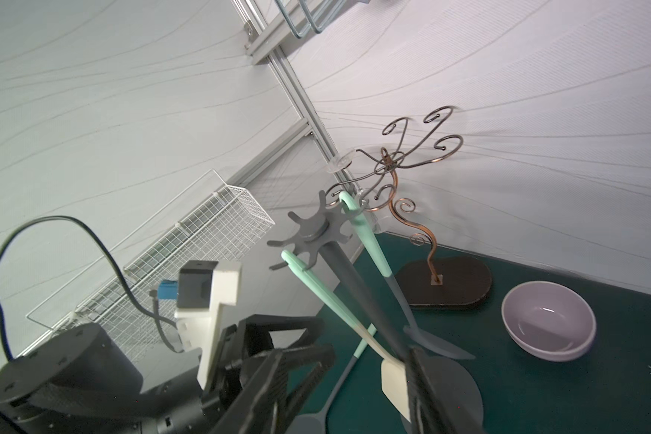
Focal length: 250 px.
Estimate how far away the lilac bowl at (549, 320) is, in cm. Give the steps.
Physical size: about 12.5 cm
Edges: (536, 356), (560, 284)
Size in the image = sqrt((560 - 536)^2 + (356 - 284)^2) = 76 px
Distance = focal length * physical size / size in the image = 250 * 12.5 / 76 = 41.1 cm
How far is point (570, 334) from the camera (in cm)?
40.1
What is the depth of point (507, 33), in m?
0.325
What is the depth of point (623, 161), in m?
0.335
